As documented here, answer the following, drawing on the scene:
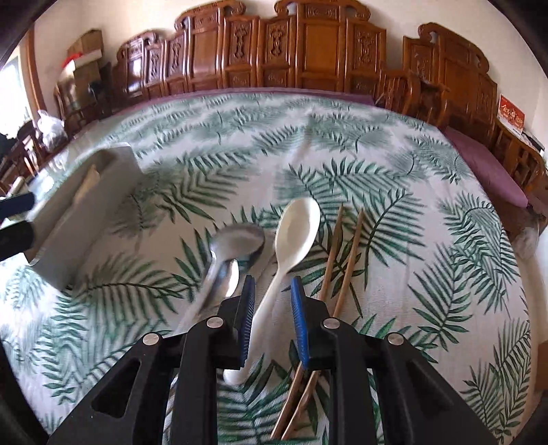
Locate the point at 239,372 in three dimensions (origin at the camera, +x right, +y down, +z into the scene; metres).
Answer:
(-0.021, 0.089, 0.109)

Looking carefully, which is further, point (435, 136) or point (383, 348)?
point (435, 136)

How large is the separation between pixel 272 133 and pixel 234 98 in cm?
27.5

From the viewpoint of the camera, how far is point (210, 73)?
0.99m

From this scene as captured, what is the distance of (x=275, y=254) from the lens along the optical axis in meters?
0.17

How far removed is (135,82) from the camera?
1099mm

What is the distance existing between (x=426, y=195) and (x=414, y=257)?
0.11m

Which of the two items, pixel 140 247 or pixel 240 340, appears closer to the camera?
pixel 240 340

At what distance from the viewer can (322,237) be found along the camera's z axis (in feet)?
0.59

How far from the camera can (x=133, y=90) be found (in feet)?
3.75

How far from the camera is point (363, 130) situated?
33.0cm

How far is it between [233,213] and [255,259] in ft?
0.19

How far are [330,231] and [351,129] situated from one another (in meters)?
0.25

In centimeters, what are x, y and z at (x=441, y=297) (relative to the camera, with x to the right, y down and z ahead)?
(14.7, 5.8, 13.3)

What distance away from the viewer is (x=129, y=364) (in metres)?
0.05

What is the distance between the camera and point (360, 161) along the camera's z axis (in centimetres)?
25.9

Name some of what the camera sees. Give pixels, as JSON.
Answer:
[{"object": "bright window", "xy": [14, 79]}]

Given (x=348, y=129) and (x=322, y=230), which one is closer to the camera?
(x=322, y=230)
